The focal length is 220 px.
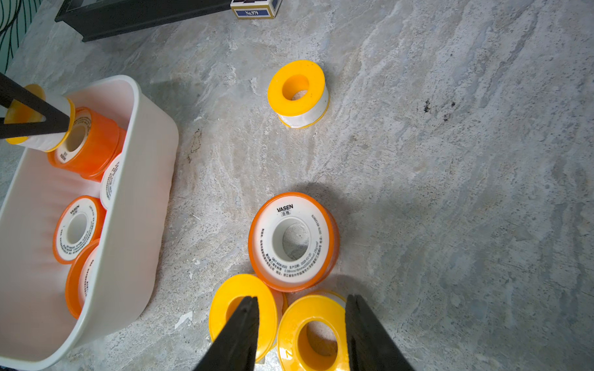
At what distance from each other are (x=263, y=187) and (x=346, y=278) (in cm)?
10.4

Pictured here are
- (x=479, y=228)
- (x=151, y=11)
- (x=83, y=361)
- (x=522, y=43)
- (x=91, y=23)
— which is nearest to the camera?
(x=479, y=228)

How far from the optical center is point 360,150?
19.3 cm

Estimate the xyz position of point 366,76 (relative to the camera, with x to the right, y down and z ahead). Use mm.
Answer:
(67, -98, 210)

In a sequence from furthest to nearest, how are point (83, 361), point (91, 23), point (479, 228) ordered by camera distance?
point (91, 23)
point (83, 361)
point (479, 228)

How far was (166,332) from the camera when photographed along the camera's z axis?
204 millimetres

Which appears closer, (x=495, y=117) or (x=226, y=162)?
(x=495, y=117)

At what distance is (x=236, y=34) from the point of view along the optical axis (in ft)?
0.922

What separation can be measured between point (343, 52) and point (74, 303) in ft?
1.137

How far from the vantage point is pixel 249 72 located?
25.7 cm

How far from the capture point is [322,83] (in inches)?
7.74

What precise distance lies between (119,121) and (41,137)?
73 millimetres

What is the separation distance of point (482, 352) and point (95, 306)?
0.867 ft

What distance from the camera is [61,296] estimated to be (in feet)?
0.811

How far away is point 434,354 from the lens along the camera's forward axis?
0.471ft

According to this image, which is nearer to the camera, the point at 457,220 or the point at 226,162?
the point at 457,220

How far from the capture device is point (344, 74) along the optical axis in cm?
21.8

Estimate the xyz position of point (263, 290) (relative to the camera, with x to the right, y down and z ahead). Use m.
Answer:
(-0.025, 0.072, 0.163)

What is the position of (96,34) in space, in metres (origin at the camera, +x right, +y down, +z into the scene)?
(-0.348, -0.244, 0.378)

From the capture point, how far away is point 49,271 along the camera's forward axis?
9.87 inches

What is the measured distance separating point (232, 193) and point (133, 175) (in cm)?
8.7

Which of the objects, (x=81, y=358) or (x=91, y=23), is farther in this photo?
(x=91, y=23)

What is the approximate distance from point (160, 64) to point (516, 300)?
0.437 meters
